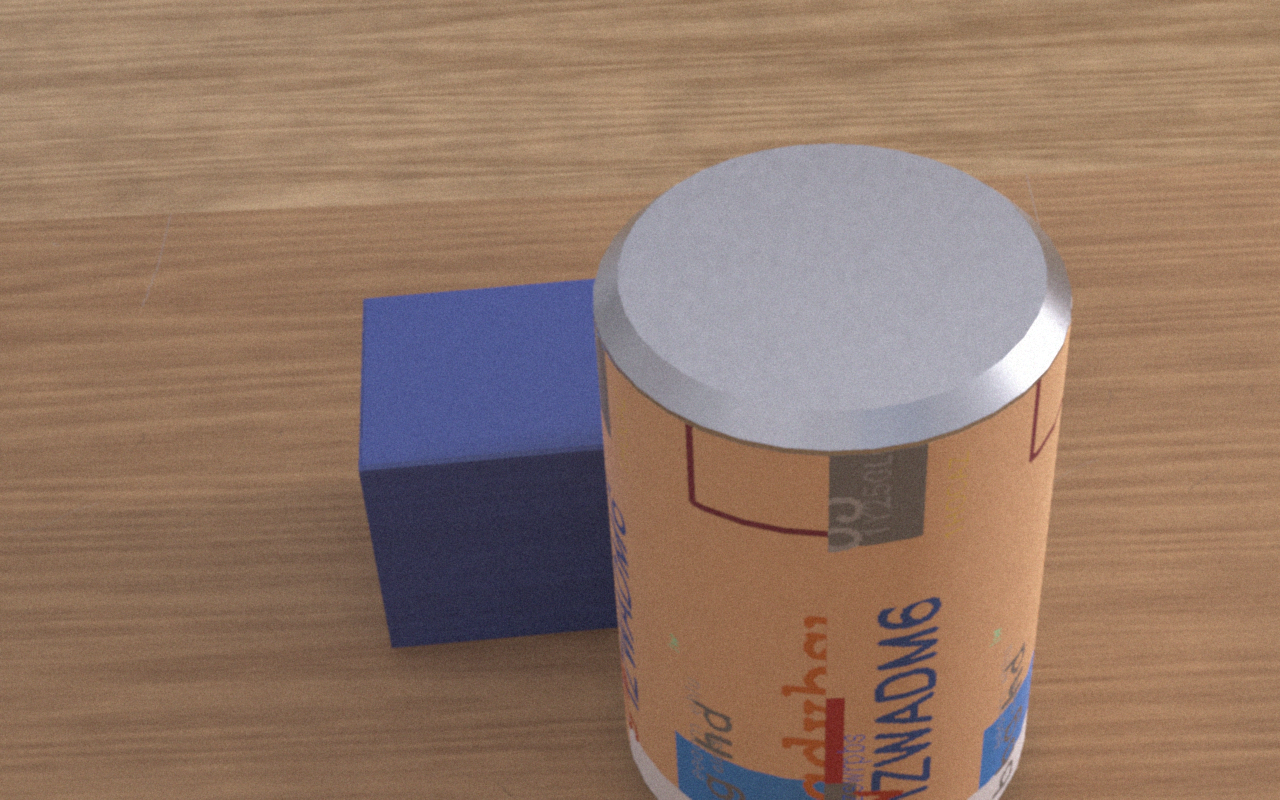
Prompt: What's the camera's distance to point (839, 270)? Write numbers in words.
Response: three hundred thirty millimetres

Prompt: camera to the block at (486, 463) distance pls
Write numbers in words.
Response: three hundred ninety-two millimetres

Prompt: Can you estimate how far the block at (486, 463) is from the can at (829, 475)? Write numbers in words.
Response: one hundred millimetres

Prompt: Which one is deeper in the image, point (799, 59) or point (701, 236)?
Response: point (799, 59)

Prompt: How far off is point (970, 52) from point (778, 677)? Write numbers in words.
Response: one thousand five hundred twenty-one millimetres

Prompt: If you measured straight from point (839, 270) to point (750, 138) with a ruler, what would you get? Write numbers in words.
Response: one thousand four hundred nine millimetres

Prompt: How far away does point (970, 52) sit from the point where this was shot? Write numbers in words.
Response: one thousand eight hundred three millimetres

Prompt: Farther one, point (778, 677) or point (750, 138)?
Response: point (750, 138)

